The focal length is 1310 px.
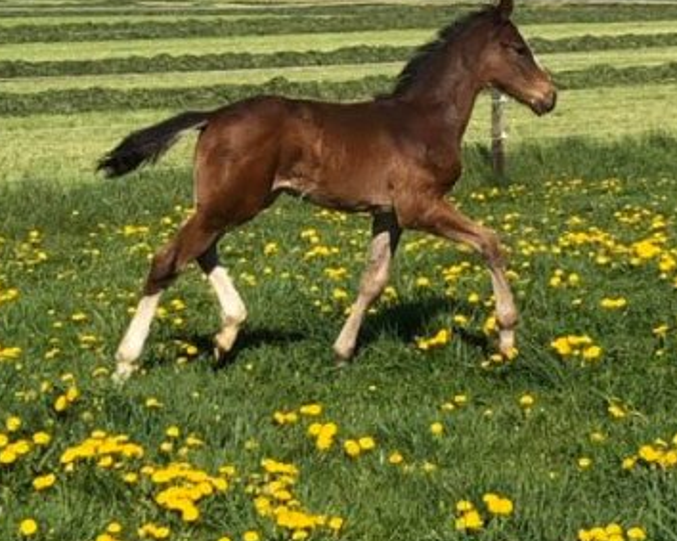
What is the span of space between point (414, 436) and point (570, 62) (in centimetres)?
3811

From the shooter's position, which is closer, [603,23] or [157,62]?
[157,62]

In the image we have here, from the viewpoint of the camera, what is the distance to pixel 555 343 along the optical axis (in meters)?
8.74

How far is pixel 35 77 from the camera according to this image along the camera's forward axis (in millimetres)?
37785

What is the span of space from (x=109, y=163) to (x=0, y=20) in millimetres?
57693

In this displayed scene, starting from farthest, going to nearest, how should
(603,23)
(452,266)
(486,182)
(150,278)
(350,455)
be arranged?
(603,23) → (486,182) → (452,266) → (150,278) → (350,455)

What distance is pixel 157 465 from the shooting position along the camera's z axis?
6.76 meters

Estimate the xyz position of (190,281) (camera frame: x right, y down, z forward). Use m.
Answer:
(-1.38, 0.11, 12.14)

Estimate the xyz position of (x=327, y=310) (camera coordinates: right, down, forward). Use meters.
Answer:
(-0.08, 0.32, 10.34)

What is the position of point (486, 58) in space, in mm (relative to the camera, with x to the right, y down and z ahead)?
(1109, -1587, 9725)

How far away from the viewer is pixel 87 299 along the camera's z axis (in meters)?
10.9

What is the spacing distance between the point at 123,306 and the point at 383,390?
3.01 m

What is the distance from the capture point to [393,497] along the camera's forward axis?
21.2 ft

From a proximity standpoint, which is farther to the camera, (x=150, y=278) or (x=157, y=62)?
(x=157, y=62)

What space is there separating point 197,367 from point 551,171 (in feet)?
39.2

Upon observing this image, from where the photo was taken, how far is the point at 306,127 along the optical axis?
8932mm

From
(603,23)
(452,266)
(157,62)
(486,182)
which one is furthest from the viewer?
(603,23)

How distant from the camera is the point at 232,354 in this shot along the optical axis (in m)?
9.13

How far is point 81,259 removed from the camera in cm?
1328

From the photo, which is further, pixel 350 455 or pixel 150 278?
pixel 150 278

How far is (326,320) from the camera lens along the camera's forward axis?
400 inches

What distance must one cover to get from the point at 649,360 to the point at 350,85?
26395 millimetres

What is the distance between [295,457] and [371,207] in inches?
105
